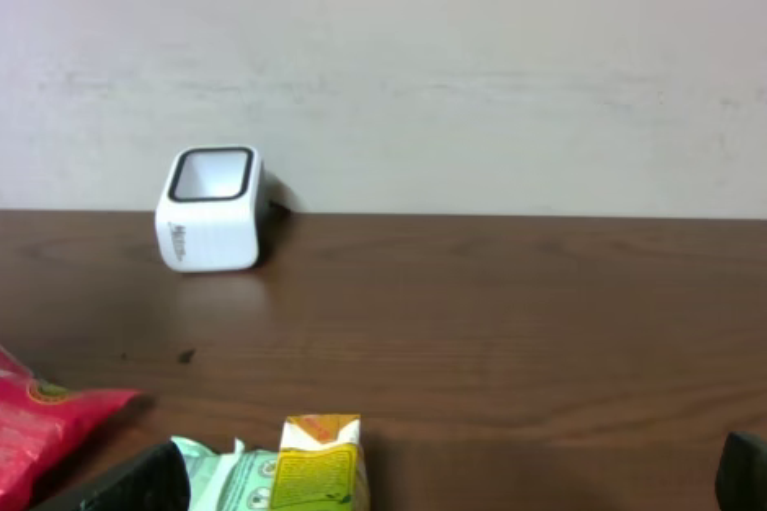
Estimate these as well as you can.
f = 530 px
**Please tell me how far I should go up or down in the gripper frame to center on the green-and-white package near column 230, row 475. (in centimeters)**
You'd move 11.7 cm down.

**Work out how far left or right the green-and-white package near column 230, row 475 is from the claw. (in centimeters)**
It comes to 10.4 cm left.

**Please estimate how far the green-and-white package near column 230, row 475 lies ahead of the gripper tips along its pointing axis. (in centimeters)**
That'd be 12.4 cm.

